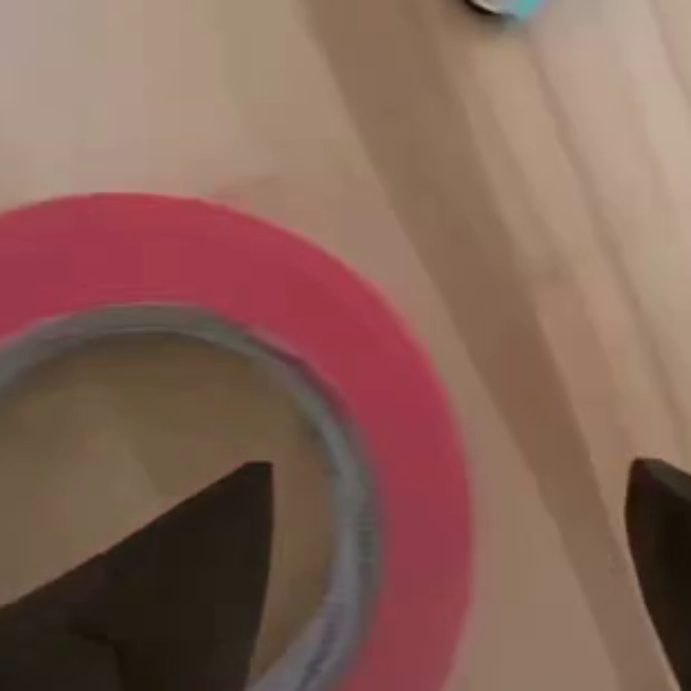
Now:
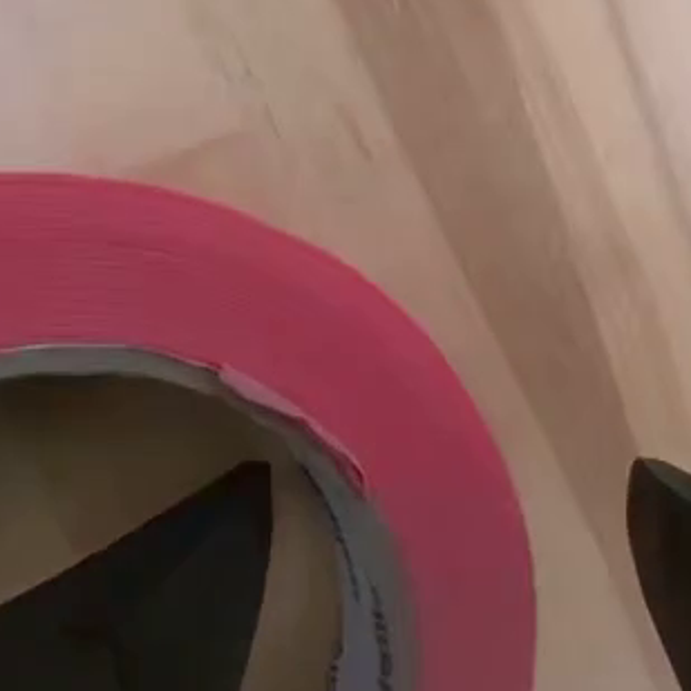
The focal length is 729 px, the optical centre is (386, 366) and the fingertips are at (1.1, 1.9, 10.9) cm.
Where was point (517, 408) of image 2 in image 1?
[475, 383]
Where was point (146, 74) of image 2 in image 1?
[203, 134]
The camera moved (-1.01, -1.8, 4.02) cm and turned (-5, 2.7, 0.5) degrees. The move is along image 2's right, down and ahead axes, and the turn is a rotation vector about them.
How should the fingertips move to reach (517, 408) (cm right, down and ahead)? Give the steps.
Same point in image 1: (475, 383)
Lens distortion: small
Corrected for the turn = (475, 383) rotated by (5, -2.7, -0.5) degrees = (440, 319)
Disparity in y = 319 − 408 = -89 px
Pixels from centre = 319 − 366 = -47 px
Depth = (focal length × move down − pixels from centre × move ahead) ÷ disparity = (729 × (-1.8) − (-47) × 4.02) ÷ (-89) = (-1312.2 − (-188.94)) ÷ (-89) = -1123.26 ÷ (-89) = 12.6 cm
Right of the camera = (x − centre x) × depth ÷ focal length = (517 − 386) × 12.6 ÷ 729 = 2.3 cm
Down from the camera = (y − centre y) × depth ÷ focal length = (408 − 366) × 12.6 ÷ 729 = 0.7 cm
From the fingertips = (right, down, depth) − fingertips = (2.3, 0.7, 12.6) − (1.1, 1.9, 10.9) = (1.2, -1.2, 1.7) cm
Would closing now pinch that exact spot? no
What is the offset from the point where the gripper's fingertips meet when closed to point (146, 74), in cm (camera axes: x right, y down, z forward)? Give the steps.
Same point in image 1: (203, 134)
Lens distortion: small, but there's too little parallax to triangulate reliably
Depth ≈ 10.3 cm
Right of the camera = (x − centre x) × depth ÷ focal length = (146 − 386) × 10.3 ÷ 729 = -3.4 cm
Down from the camera = (y − centre y) × depth ÷ focal length = (74 − 366) × 10.3 ÷ 729 = -4.1 cm
From the fingertips = (right, down, depth) − fingertips = (-3.4, -4.1, 10.3) − (1.1, 1.9, 10.9) = (-4.5, -6.0, -0.6) cm
Would closing now pinch that exact spot? no
